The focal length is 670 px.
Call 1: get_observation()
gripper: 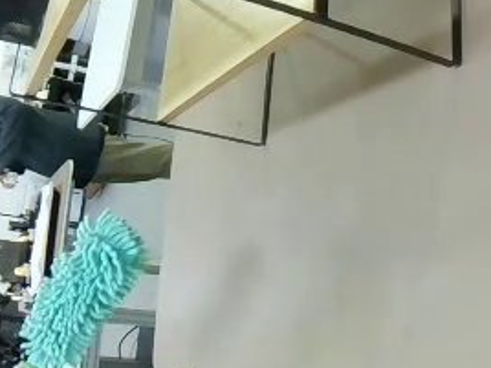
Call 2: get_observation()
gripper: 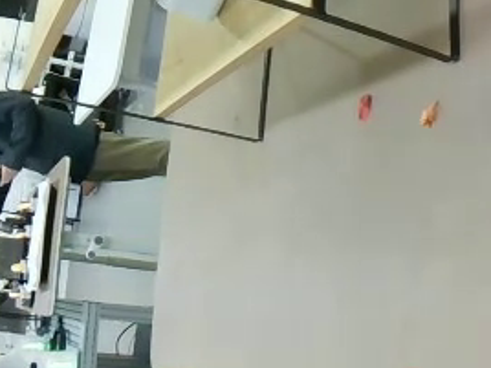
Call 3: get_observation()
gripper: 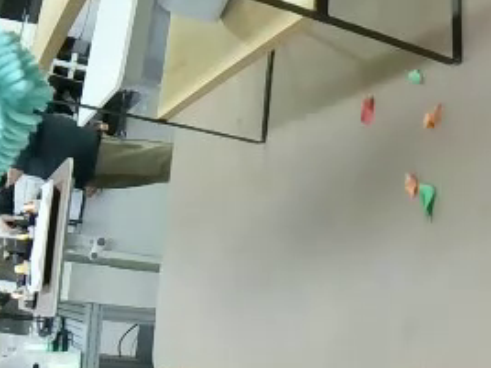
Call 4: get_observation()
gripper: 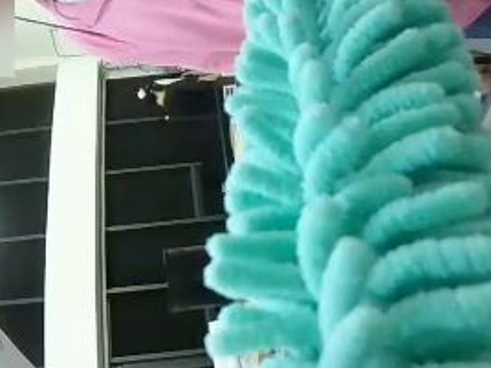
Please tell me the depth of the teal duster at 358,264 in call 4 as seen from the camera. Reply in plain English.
Along the camera's viewing axis, the teal duster at 358,264 in call 4 is 10.7cm out.
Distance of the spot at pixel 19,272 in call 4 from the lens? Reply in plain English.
The spot at pixel 19,272 in call 4 sits 457.5cm from the camera.
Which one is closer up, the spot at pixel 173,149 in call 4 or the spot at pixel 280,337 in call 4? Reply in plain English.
Of the spot at pixel 173,149 in call 4 and the spot at pixel 280,337 in call 4, nearest the camera position is the spot at pixel 280,337 in call 4.
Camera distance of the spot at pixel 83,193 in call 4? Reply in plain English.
In camera coordinates, the spot at pixel 83,193 in call 4 has a depth of 470.4cm.
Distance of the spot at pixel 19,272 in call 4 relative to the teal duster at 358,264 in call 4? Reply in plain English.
The Euclidean distance from the teal duster at 358,264 in call 4 to the spot at pixel 19,272 in call 4 measures 480.2cm.
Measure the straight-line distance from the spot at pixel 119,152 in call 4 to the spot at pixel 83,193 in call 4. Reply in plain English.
distance from the spot at pixel 119,152 in call 4 to the spot at pixel 83,193 in call 4 is roughly 41.9cm
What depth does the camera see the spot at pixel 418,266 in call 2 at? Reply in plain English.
From the lens, the spot at pixel 418,266 in call 2 is about 61.7cm away.
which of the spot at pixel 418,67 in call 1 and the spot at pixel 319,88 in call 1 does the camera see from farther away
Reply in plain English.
Between the spot at pixel 418,67 in call 1 and the spot at pixel 319,88 in call 1, the greater distance from the camera belongs to the spot at pixel 319,88 in call 1.
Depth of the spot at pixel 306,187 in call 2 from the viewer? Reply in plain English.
The camera's distance to the spot at pixel 306,187 in call 2 comes out to 86.2cm.
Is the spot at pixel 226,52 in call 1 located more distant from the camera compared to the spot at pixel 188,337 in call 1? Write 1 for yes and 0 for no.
0
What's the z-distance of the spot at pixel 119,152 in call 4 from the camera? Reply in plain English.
The image puts the spot at pixel 119,152 in call 4 at a depth of 488.5cm.
